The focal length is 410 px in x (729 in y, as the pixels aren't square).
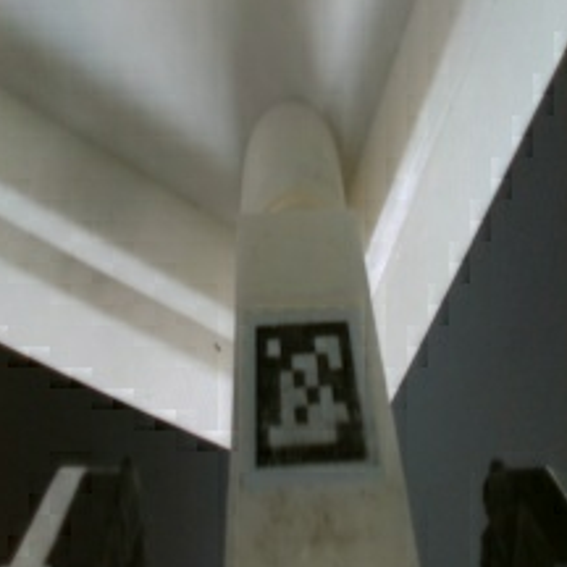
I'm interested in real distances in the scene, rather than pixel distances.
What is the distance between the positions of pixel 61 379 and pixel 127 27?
96mm

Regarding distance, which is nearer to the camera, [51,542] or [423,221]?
[51,542]

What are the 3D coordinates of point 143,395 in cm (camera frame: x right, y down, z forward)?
(-4.7, 2.1, 13.9)

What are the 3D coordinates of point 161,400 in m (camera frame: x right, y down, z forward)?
(-0.041, 0.022, 0.140)

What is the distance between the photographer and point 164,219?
0.13m

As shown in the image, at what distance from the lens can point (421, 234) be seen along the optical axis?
0.12 metres

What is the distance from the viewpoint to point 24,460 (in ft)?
0.63

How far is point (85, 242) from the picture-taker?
0.375 ft

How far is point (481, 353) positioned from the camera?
0.565ft

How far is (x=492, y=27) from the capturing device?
0.10 meters

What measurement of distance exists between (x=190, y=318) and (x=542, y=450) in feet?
0.55

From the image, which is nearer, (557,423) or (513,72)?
(513,72)

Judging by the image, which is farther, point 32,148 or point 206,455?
point 206,455

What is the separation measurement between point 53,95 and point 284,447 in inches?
3.89

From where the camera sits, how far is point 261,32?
12.0cm

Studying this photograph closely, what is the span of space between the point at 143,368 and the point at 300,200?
6.4 cm

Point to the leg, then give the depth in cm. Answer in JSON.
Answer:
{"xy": [303, 305], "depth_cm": 8.9}

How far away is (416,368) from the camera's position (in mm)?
175
